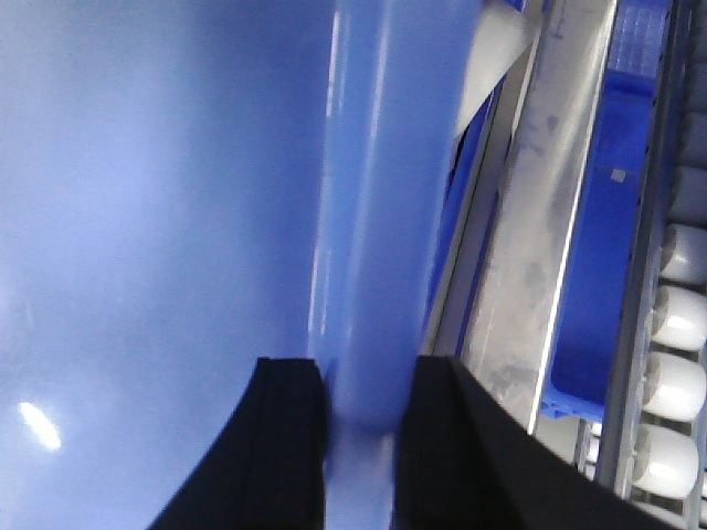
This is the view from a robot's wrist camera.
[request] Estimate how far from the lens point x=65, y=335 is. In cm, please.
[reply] It's 19.1 centimetres away.
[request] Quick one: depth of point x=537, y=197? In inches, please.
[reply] Roughly 10.7 inches from the viewpoint.
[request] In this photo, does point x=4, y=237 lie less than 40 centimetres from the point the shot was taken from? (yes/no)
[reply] Yes
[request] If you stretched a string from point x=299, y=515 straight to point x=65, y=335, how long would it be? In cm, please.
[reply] About 15.5 centimetres, straight-line.
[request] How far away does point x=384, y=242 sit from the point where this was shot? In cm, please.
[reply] The camera is 8.4 centimetres from point x=384, y=242.
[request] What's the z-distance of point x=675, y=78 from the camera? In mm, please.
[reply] The camera is 346 millimetres from point x=675, y=78.
